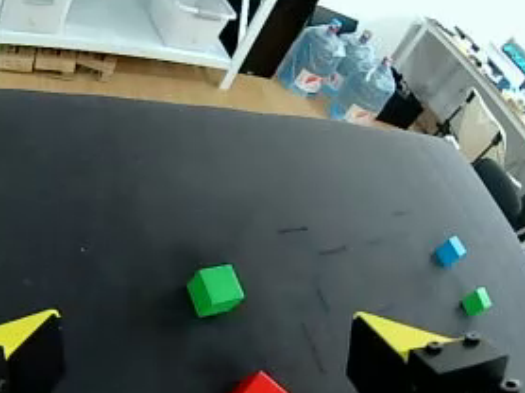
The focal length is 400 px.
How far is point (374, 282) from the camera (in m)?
0.41
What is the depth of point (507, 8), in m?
2.41
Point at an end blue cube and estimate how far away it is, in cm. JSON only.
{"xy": [448, 254], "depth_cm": 47.6}
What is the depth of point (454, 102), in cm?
277.2
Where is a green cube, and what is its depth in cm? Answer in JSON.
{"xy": [214, 288], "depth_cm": 29.4}
